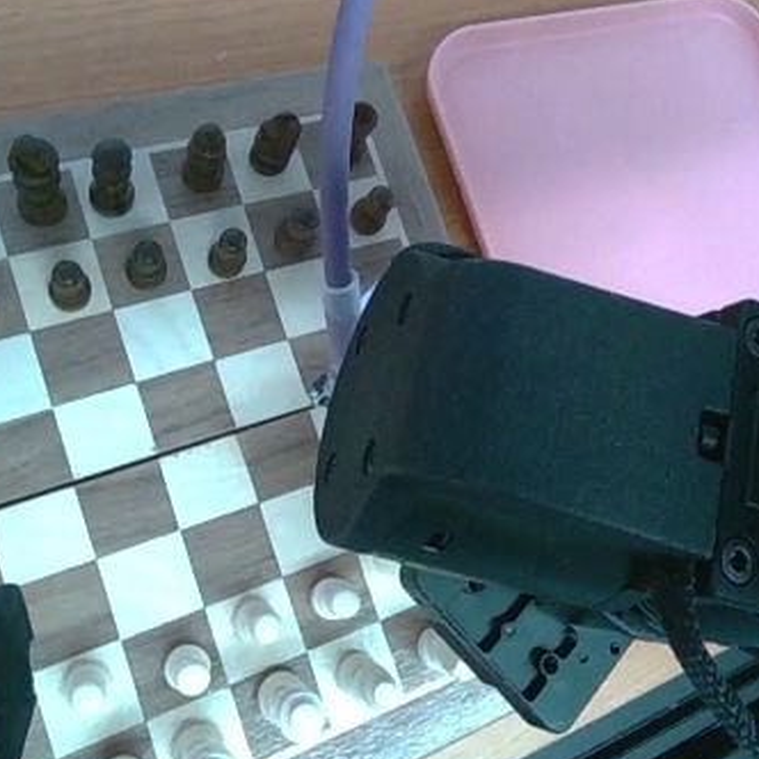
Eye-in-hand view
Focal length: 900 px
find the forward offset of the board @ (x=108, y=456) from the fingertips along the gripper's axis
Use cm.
Around 20.6 centimeters forward.

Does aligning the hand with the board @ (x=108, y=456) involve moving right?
No

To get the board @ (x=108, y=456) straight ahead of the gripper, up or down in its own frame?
To aim directly at the board @ (x=108, y=456), the end effector must shift, in its own frame, down.

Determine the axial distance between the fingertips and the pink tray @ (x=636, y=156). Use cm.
39.5 centimeters ahead.

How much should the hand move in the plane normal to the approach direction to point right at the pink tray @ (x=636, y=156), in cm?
The gripper should go 10.2 centimeters right and 4.8 centimeters down.

